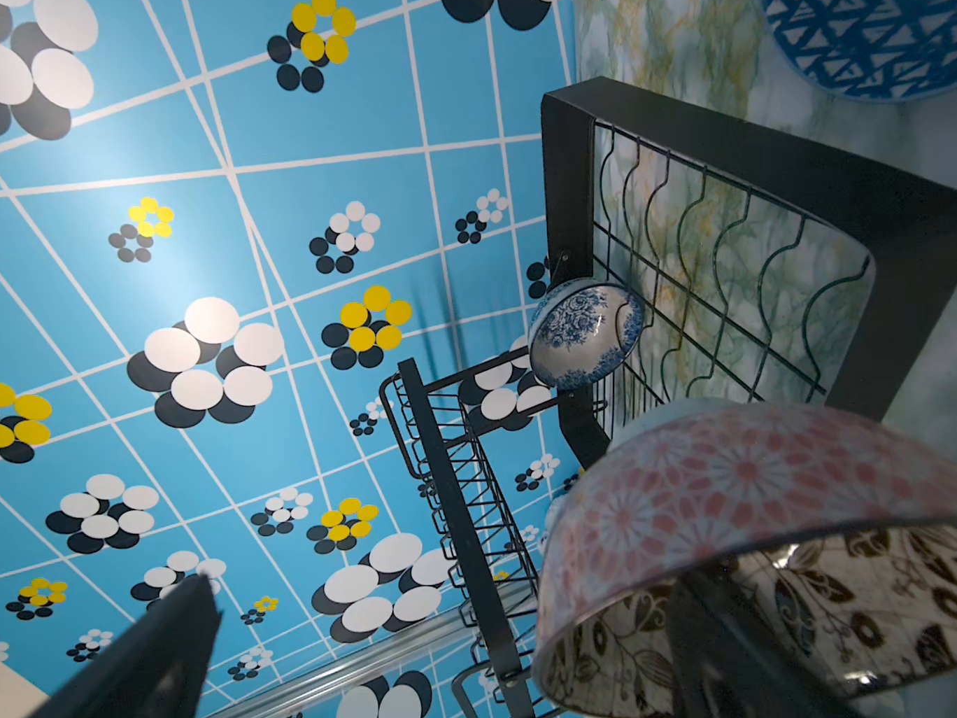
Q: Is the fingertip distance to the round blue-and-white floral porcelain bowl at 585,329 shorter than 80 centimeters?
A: yep
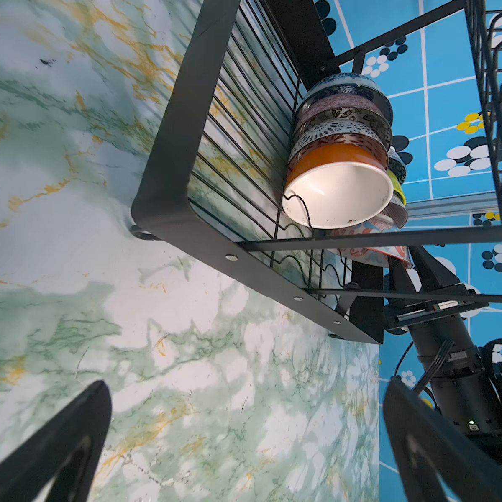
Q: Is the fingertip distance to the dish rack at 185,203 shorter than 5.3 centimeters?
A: nope
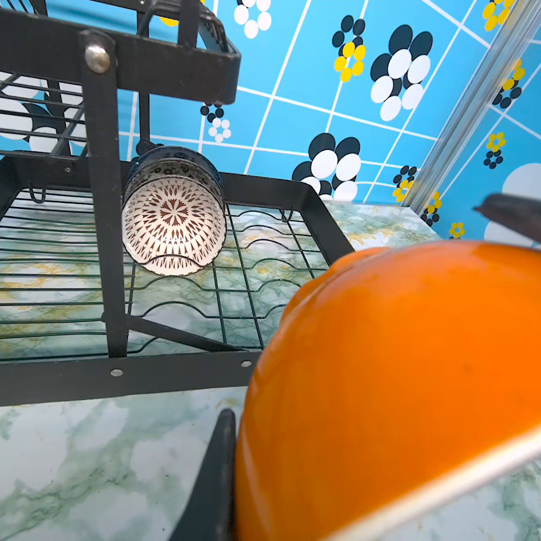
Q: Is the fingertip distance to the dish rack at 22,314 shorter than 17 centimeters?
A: nope
